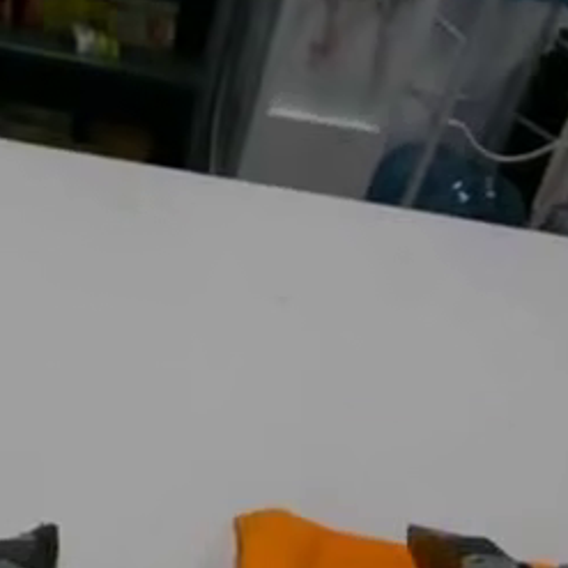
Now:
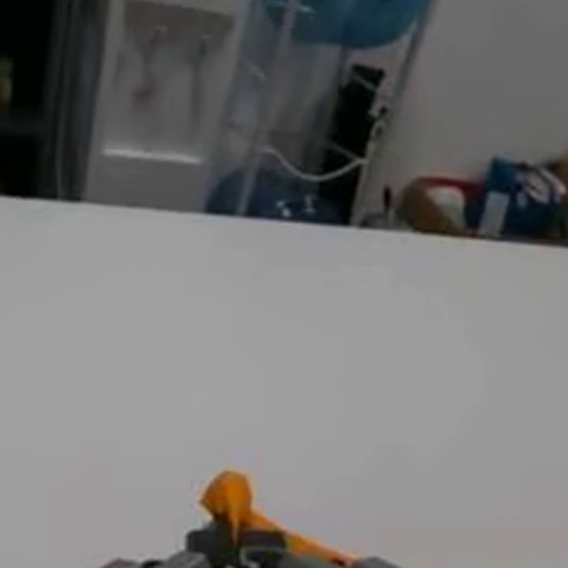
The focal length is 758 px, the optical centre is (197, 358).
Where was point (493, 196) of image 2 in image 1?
out of view
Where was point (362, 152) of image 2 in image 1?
[557, 132]
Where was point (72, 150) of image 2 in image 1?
[233, 107]
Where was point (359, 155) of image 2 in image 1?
[554, 135]
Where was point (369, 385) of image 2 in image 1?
out of view
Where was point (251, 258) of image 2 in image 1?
[528, 288]
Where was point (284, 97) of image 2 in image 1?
[473, 62]
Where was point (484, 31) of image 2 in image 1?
out of view
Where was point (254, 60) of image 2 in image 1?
[451, 17]
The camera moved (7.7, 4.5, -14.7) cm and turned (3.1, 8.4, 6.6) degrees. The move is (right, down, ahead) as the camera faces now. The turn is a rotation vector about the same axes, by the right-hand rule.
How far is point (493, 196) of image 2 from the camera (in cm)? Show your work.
Match in image 1: out of view, so can't triangulate
Depth by eye ≈ 235.4 cm
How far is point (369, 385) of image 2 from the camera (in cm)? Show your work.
Match in image 1: out of view, so can't triangulate
Depth by eye ≈ 48.6 cm
